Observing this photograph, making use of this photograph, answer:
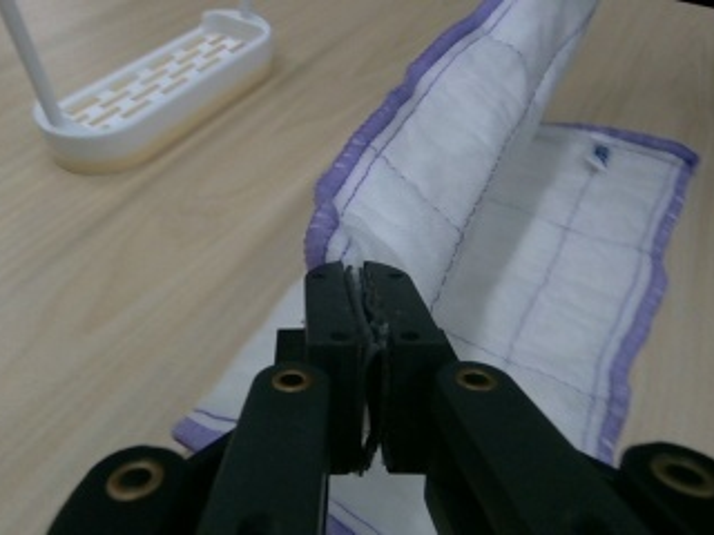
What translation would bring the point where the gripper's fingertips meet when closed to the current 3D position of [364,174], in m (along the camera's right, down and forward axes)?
(0.003, -0.037, 0.040)

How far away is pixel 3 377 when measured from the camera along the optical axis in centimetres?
17.2

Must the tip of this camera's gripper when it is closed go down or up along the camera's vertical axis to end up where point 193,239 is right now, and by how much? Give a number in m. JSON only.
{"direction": "up", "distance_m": 0.021}

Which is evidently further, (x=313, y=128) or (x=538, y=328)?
(x=313, y=128)

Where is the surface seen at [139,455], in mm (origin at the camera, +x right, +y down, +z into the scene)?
(-27, 24, 58)

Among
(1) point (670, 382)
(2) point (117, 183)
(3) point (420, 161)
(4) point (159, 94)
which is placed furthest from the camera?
(4) point (159, 94)

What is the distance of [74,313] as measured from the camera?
193 mm

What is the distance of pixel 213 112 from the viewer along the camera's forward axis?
28.7cm

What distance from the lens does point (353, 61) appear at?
1.133 ft

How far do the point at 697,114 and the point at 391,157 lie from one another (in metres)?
0.27

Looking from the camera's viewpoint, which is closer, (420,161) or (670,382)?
(420,161)

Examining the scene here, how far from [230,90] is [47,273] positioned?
156 mm

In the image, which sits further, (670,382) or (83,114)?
(83,114)

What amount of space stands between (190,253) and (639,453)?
19.5cm

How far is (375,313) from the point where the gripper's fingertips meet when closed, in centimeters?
2.3

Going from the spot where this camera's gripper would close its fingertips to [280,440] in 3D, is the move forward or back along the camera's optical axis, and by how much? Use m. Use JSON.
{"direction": "back", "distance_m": 0.055}

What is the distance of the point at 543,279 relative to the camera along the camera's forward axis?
0.23 metres

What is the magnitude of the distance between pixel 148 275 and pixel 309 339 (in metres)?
0.16

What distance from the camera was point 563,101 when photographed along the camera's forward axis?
328 millimetres

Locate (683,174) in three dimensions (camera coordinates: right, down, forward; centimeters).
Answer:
(18.1, -5.2, 28.5)

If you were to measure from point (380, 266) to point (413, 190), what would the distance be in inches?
2.06

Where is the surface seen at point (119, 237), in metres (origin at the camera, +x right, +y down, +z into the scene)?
(-0.114, -0.014, 0.222)

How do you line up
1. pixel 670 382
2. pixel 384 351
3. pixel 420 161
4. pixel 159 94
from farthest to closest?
pixel 159 94 → pixel 670 382 → pixel 420 161 → pixel 384 351

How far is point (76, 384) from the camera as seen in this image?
6.81 inches

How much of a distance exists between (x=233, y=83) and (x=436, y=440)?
0.899ft

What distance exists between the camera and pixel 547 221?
9.92 inches

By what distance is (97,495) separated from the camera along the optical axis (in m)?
0.05
